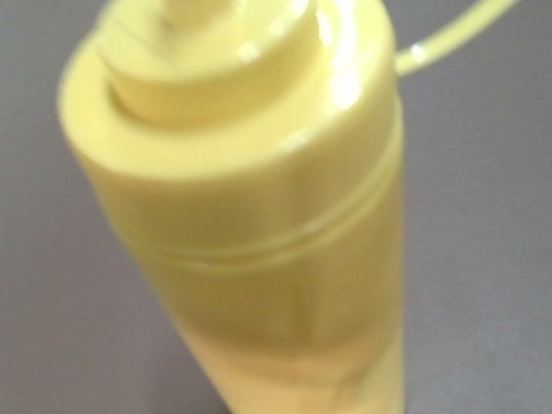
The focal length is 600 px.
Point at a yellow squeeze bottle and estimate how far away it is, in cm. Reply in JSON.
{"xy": [246, 216], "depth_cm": 9.4}
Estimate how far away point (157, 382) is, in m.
0.26
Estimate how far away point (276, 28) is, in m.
0.09
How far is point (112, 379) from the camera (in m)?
0.26
